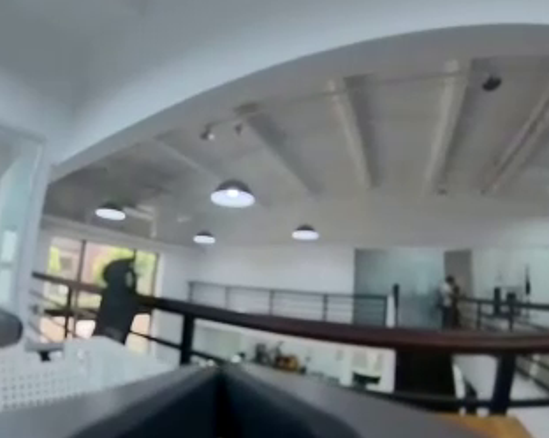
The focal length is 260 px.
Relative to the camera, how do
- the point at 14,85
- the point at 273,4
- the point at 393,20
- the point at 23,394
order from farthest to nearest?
the point at 14,85 → the point at 273,4 → the point at 393,20 → the point at 23,394

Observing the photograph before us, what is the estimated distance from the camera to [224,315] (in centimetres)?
109.1

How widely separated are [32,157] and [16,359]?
305.0cm

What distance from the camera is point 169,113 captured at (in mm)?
1619

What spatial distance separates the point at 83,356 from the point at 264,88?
58.41 inches

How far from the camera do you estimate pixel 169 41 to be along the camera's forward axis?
1.82 m

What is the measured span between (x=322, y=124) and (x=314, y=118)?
21.8cm

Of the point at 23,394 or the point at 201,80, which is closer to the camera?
the point at 23,394

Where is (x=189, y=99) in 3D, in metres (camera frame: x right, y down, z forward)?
(-0.503, -0.752, 1.503)

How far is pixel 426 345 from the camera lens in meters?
0.79

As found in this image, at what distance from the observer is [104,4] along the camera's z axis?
196.1cm

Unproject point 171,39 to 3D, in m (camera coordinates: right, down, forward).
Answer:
(-0.768, -1.481, 1.816)

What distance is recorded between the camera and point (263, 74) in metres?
1.33

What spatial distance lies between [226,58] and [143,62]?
1.04 metres

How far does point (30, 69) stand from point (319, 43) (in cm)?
303.8

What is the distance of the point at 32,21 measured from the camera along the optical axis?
1767 mm

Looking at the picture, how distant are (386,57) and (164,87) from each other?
1397 millimetres

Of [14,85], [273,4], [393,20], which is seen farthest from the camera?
[14,85]

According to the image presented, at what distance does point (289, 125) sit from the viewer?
15.046 ft

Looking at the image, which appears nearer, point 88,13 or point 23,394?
point 23,394

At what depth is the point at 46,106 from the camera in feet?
6.99

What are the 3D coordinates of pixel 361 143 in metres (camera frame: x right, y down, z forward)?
(1.632, -1.396, 4.868)

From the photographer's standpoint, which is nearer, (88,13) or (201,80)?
(201,80)
